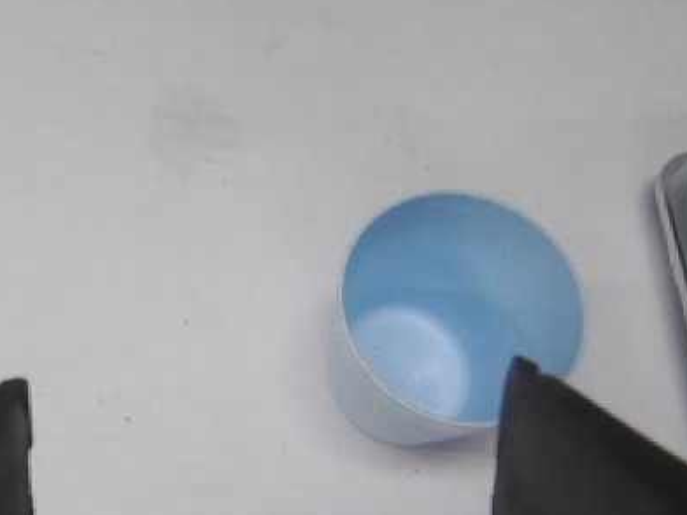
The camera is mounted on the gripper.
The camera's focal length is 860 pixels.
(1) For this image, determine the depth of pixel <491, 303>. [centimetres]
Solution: Pixel <491, 303> sits about 32 cm away.
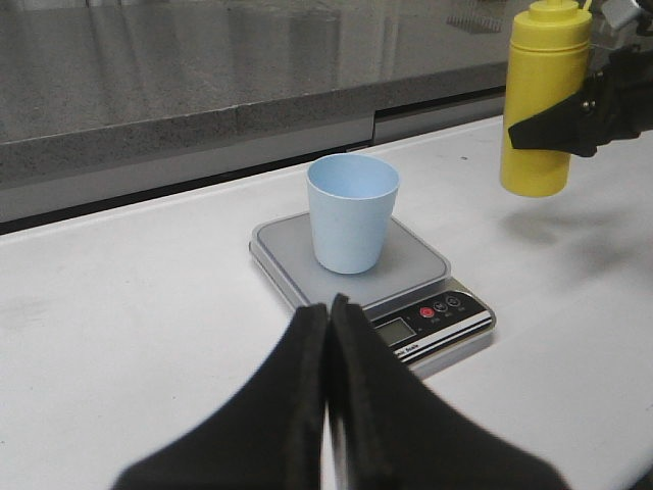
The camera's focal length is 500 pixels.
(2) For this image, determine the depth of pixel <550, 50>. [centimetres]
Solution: Pixel <550, 50> sits about 40 cm away.
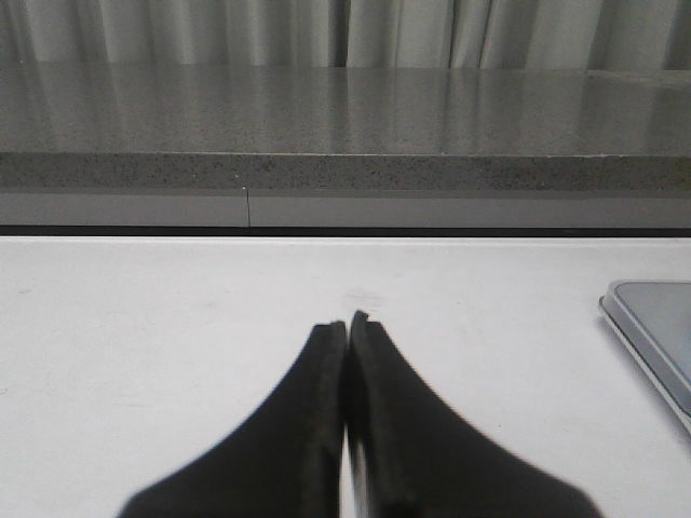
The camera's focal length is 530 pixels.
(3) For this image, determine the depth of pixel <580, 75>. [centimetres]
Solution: Pixel <580, 75> sits about 105 cm away.
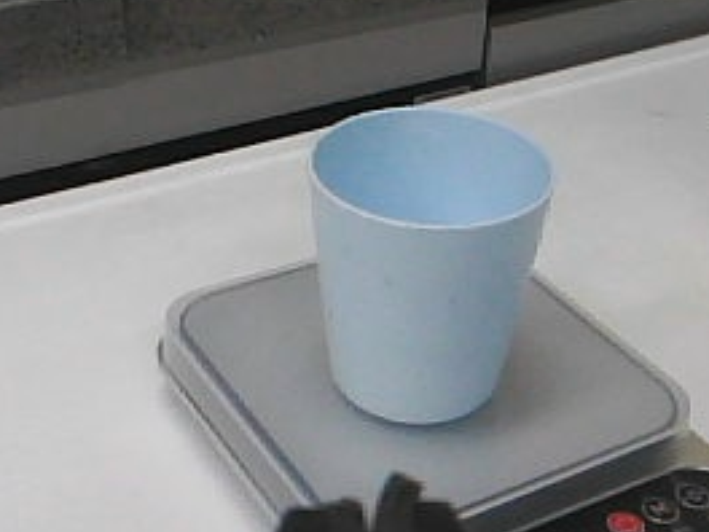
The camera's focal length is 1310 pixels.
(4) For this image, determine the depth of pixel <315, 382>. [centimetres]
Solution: Pixel <315, 382> sits about 45 cm away.
